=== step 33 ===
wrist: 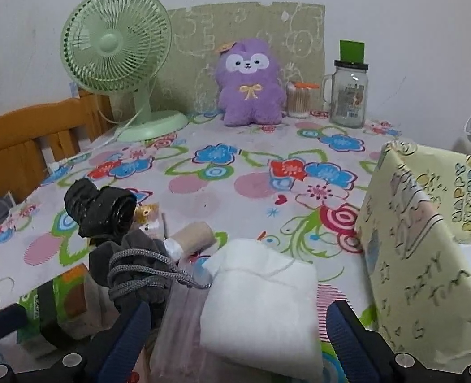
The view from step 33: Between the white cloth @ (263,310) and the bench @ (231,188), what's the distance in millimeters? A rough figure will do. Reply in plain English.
About 200 mm.
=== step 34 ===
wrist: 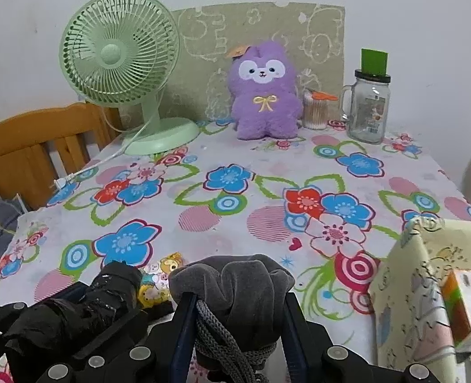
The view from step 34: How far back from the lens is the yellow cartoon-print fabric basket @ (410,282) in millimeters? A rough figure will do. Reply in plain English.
134 mm or so.
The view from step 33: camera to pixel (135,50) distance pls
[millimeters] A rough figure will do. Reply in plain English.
Estimated at 421 mm.
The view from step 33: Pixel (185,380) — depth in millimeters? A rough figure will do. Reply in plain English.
Estimated at 137 mm.
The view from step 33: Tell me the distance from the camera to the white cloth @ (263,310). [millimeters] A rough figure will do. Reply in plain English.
145 mm.
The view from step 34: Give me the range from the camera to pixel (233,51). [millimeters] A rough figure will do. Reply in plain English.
Estimated at 552 mm.
